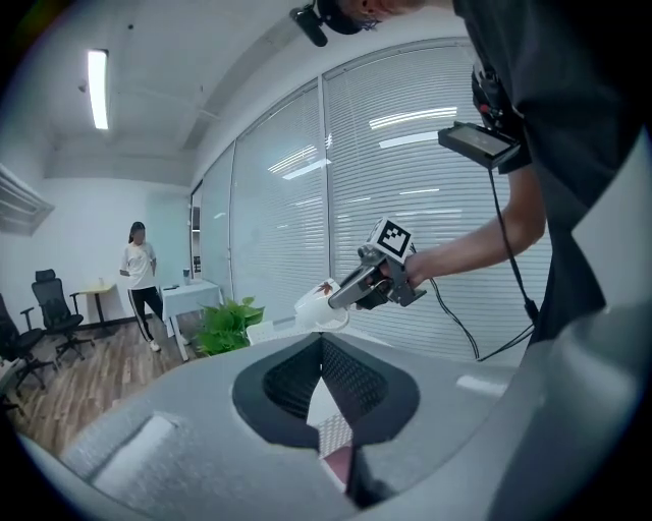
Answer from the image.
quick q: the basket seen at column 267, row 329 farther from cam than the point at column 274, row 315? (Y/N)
N
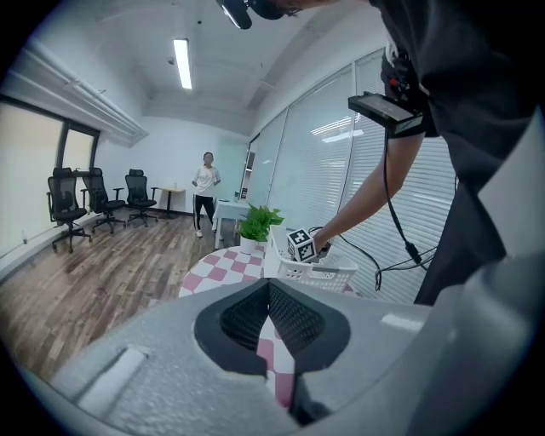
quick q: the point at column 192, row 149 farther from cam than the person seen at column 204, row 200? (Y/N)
Y
